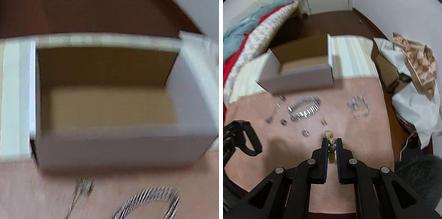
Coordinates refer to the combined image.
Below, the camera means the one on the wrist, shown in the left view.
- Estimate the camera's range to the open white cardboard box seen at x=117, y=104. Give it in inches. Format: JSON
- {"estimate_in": 12.3}
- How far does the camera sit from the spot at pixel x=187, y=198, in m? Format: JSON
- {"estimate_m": 0.255}
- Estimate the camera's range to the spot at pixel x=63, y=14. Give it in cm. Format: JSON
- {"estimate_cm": 122.9}
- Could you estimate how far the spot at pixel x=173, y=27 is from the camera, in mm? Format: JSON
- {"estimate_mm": 1319}
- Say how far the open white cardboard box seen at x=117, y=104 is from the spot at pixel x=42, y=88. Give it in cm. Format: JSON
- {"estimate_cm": 9.2}
